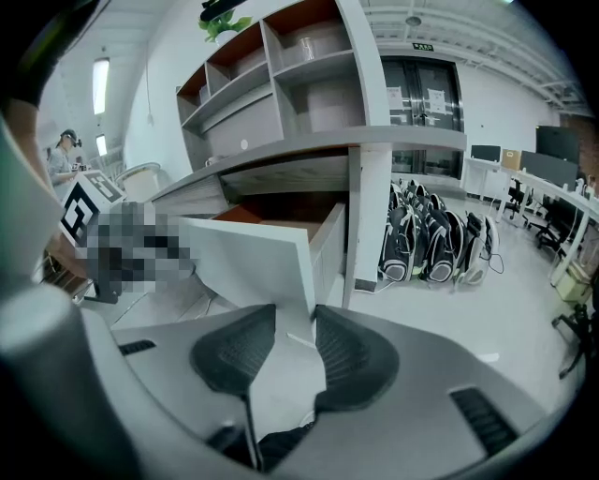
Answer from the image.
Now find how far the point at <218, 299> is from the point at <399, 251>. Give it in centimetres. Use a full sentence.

A string stretched from the point at <399, 251> to the point at <218, 299> would measure 112.9 cm.

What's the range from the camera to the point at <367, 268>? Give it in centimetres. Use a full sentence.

The point at <367, 268> sits 66.6 cm from the camera.

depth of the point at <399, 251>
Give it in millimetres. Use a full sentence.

Along the camera's viewing axis, the point at <399, 251> is 647 mm out.

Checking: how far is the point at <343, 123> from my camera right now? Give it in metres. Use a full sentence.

Relative to the camera, the point at <343, 123> sits at a depth of 0.395 m.

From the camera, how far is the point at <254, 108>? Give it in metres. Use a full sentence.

The point at <254, 108> lies at roughly 0.472 m from the camera.

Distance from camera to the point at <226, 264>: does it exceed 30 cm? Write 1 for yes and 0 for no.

0

